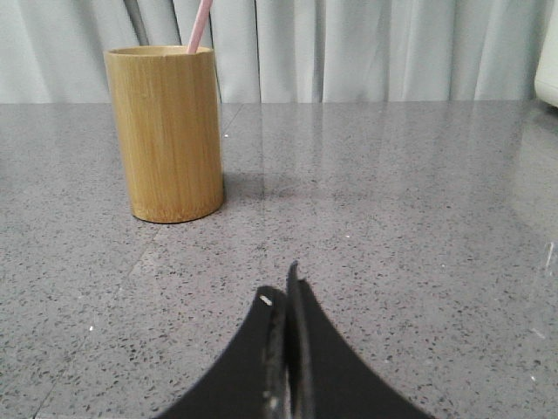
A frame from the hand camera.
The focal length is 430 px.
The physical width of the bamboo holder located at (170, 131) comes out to 7.6 centimetres.
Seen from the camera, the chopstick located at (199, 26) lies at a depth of 30.6 centimetres.
